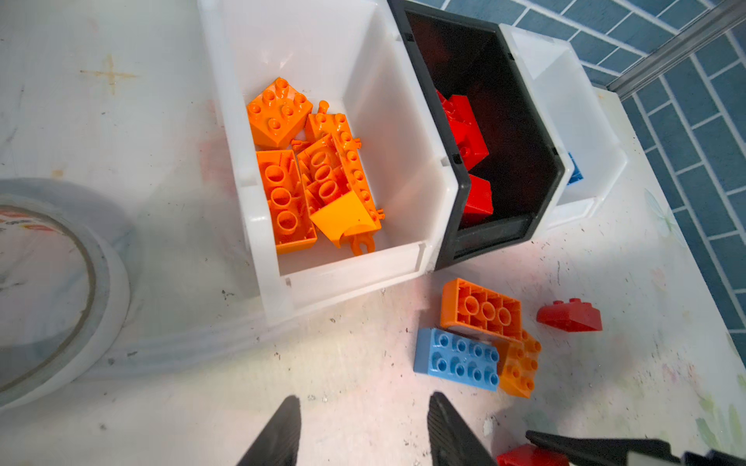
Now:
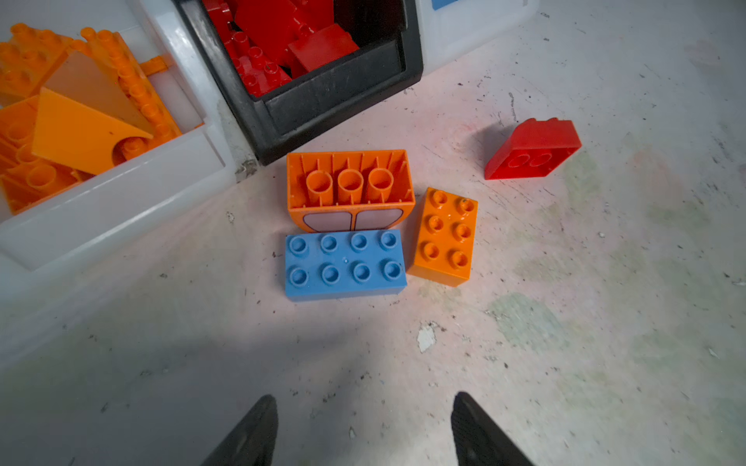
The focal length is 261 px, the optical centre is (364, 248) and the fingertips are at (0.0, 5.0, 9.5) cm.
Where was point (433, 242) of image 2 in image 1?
[516, 365]
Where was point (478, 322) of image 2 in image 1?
[518, 425]
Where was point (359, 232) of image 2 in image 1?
[477, 344]
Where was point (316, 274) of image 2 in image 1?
[449, 366]
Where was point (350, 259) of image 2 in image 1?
[469, 361]
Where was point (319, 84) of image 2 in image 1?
[482, 234]
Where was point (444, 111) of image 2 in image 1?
[521, 259]
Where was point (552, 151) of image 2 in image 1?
[584, 326]
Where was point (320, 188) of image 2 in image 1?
[471, 310]
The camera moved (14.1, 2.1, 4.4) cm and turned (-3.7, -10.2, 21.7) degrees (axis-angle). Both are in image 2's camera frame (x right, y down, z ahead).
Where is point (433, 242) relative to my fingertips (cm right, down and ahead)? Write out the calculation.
Same point in image 1: (516, 365)
Lens distortion: small
With the camera's turn undone = (516, 365) rotated by (3.7, 10.2, -21.7) degrees = (617, 280)
Disparity in x = 617 - 433 = 184 px
Pixels from centre = 617 - 364 = 253 px
Depth = (focal length · move right - pixels from centre · move ahead) / disparity = (261 · 14.1 - 253 · 4.4) / 184 = (3680.1 - 1113.2) / 184 = 2566.9 / 184 = 14.0 cm
Right of the camera = (x - centre x) · depth / focal length = (433 - 364) · 14.0 / 261 = 3.7 cm
Down from the camera = (y - centre y) · depth / focal length = (242 - 248) · 14.0 / 261 = -0.3 cm
Offset = (right, down, depth) - fingertips = (3.7, -0.3, 14.0) - (0.0, 5.0, 9.5) = (3.7, -5.3, 4.5) cm
Is that point where the fingertips would close? no
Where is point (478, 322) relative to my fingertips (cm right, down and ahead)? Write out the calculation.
Same point in image 1: (518, 425)
Lens distortion: small
With the camera's turn undone = (518, 425) rotated by (3.7, 10.2, -21.7) degrees = (642, 341)
Disparity in x = 642 - 478 = 164 px
Pixels from centre = 642 - 364 = 278 px
Depth = (focal length · move right - pixels from centre · move ahead) / disparity = (261 · 14.1 - 278 · 4.4) / 164 = (3680.1 - 1223.2) / 164 = 2456.9 / 164 = 15.0 cm
Right of the camera ≈ 6.6 cm
Down from the camera ≈ 3.9 cm
Offset = (right, down, depth) - fingertips = (6.6, 3.9, 15.0) - (0.0, 5.0, 9.5) = (6.6, -1.1, 5.5) cm
Is that point where the fingertips would close? no
